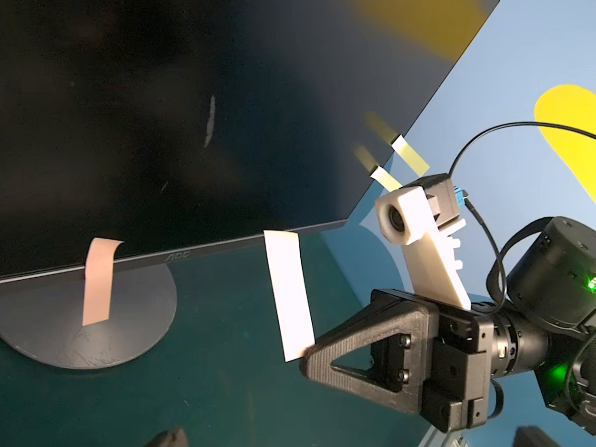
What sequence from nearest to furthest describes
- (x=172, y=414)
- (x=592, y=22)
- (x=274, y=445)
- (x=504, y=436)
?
(x=172, y=414) < (x=274, y=445) < (x=592, y=22) < (x=504, y=436)

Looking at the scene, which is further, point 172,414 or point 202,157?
point 172,414

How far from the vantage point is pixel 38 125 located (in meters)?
0.19

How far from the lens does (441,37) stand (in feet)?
1.17

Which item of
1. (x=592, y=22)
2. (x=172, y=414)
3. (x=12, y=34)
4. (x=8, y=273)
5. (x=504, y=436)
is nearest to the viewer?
(x=12, y=34)

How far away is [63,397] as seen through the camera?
0.39 metres

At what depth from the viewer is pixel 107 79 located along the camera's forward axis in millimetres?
196

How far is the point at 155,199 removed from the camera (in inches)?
10.86

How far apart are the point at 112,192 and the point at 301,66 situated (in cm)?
15.6

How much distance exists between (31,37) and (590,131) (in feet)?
2.37

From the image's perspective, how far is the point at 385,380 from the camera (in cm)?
20.9

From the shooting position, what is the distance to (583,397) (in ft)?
0.69

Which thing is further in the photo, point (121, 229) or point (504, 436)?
point (504, 436)

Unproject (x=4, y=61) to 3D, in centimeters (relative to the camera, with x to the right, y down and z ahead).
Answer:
(-12.1, -6.4, 16.8)

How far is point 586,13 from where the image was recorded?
20.44 inches

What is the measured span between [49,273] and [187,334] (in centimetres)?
26.5

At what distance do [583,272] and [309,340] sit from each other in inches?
7.37

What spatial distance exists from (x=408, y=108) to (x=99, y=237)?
36.3cm

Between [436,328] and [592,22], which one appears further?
[592,22]

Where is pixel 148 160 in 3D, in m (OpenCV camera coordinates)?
(-0.097, -0.038, 0.247)

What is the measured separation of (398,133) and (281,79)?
0.867 feet

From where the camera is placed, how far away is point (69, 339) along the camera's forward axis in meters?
0.41

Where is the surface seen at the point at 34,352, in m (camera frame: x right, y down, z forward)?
(-0.267, 0.126, 0.390)
